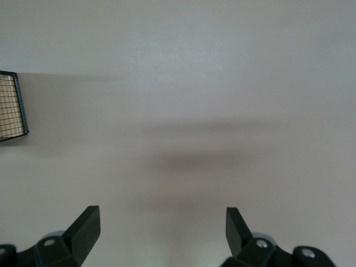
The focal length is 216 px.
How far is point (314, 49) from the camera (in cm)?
49.2
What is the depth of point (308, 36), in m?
0.487
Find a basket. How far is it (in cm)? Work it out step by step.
Location: (12, 105)
Edges: (14, 72), (14, 138)
Size in the image = 138 - 72 = 66 px
Physical size ≈ 16.2 cm
Depth = focal length · physical size / size in the image = 216 · 16.2 / 66 = 53.0 cm
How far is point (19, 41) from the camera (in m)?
0.512
